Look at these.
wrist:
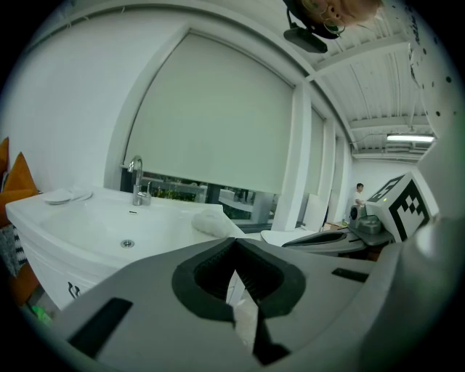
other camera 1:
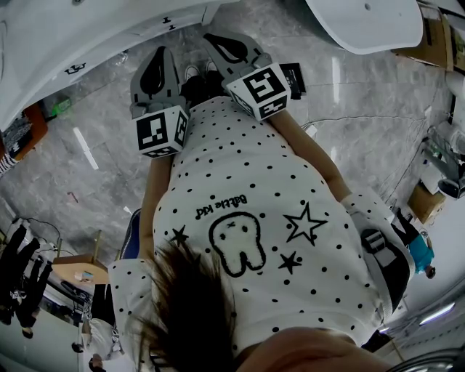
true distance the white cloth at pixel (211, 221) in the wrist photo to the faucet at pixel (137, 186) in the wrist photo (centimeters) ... 42.9
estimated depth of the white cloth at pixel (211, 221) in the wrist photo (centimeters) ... 43.5
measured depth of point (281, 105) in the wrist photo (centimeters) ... 109.9
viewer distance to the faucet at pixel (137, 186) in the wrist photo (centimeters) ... 45.5
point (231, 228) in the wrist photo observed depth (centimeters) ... 49.1
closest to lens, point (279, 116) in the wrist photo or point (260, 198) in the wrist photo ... point (279, 116) in the wrist photo
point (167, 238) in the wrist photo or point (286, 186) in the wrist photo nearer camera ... point (167, 238) in the wrist photo
